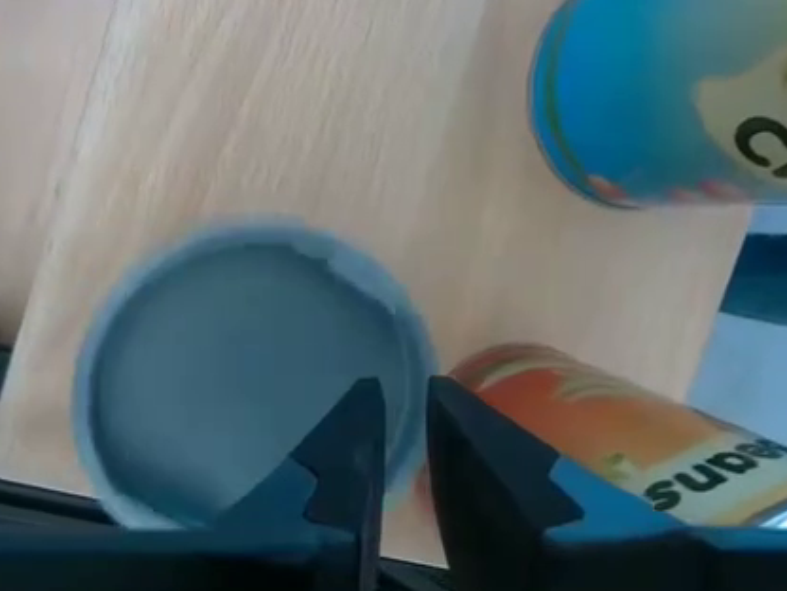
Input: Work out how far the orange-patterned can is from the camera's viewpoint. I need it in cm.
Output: Estimated at 9.8 cm.
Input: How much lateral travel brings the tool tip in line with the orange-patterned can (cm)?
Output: Roughly 5.1 cm to the right.
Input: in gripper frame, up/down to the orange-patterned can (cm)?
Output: Nudge it 0.5 cm down.
